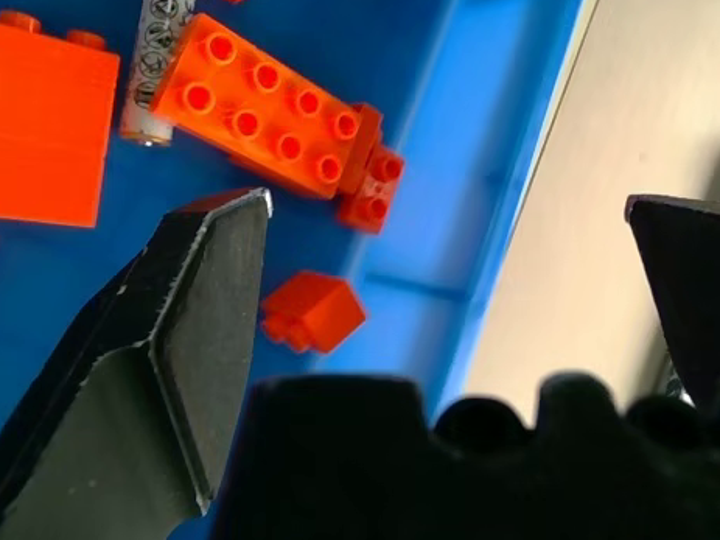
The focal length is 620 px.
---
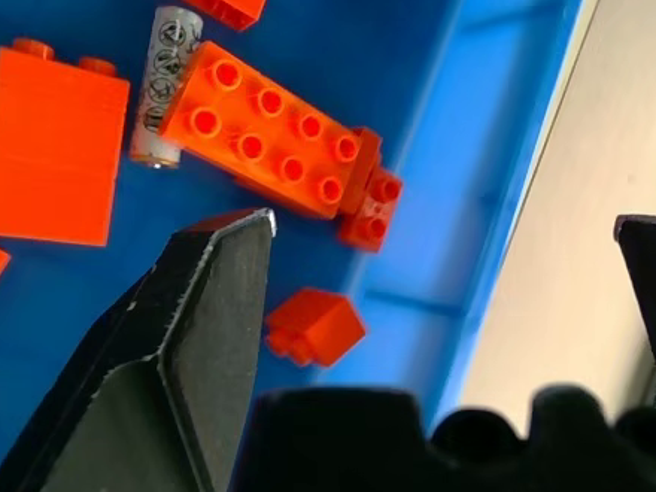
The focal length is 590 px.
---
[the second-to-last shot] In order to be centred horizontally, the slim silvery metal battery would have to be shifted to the right.
